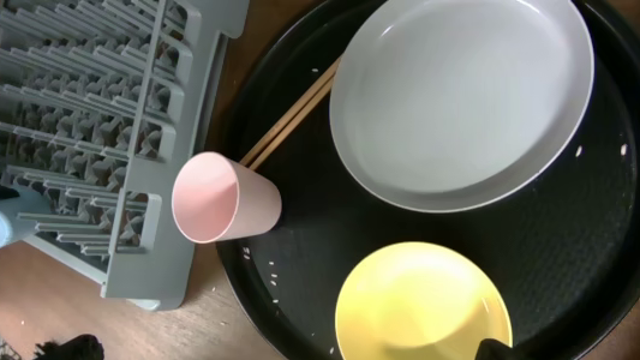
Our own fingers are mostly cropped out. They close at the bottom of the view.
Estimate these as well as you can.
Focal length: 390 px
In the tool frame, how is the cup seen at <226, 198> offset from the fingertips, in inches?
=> 2.2 left; 2.5 down; 10.3 forward
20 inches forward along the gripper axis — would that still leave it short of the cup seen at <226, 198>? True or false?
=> False.
